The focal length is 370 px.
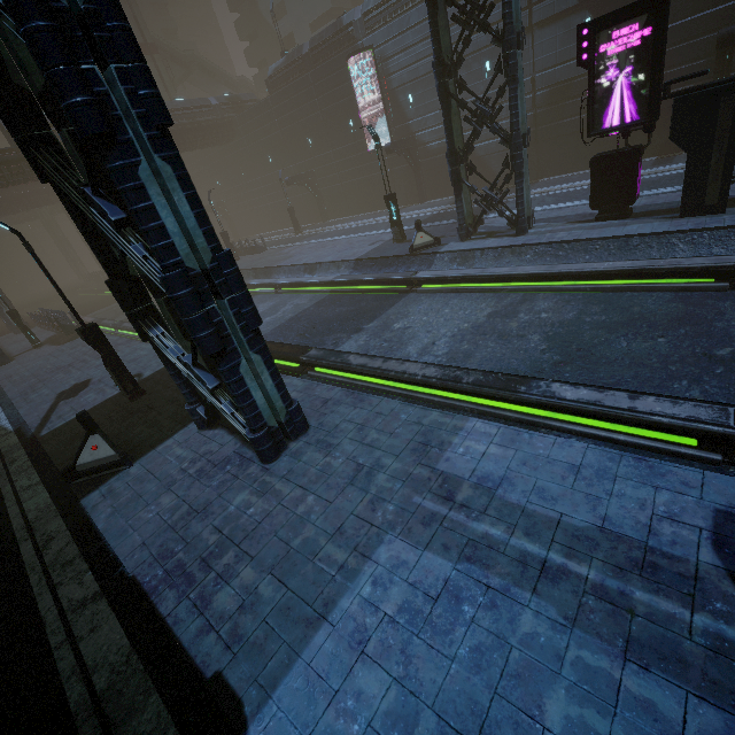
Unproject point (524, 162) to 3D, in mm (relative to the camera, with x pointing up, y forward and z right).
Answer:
(7984, 14312, 6105)

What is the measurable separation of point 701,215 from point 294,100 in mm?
34263

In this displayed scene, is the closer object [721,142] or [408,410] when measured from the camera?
[408,410]

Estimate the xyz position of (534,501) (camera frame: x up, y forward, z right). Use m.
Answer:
(-1.73, 4.77, 2.17)

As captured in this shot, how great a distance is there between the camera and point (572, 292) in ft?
39.1

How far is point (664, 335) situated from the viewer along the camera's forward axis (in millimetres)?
8719

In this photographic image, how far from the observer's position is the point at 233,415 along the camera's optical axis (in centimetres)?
698

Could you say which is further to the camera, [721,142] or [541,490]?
[721,142]

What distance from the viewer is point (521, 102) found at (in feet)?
43.8

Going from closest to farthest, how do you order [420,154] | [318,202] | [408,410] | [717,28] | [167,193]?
[167,193] < [408,410] < [717,28] < [420,154] < [318,202]

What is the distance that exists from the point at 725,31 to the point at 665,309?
1540cm

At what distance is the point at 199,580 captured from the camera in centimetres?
512

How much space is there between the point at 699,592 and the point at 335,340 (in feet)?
38.2

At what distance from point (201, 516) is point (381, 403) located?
12.5ft

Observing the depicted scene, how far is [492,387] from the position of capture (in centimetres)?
762

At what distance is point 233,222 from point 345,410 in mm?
50152

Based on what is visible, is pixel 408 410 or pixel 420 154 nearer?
pixel 408 410

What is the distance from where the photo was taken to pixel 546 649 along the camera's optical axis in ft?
11.3

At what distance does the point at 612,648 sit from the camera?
3.32 metres

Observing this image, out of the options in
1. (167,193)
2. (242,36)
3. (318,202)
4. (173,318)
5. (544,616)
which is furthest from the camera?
(242,36)

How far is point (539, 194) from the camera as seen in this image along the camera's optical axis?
21.0m

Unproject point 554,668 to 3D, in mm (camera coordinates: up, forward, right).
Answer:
(-2712, 3307, 1679)

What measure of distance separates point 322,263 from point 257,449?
16711 millimetres
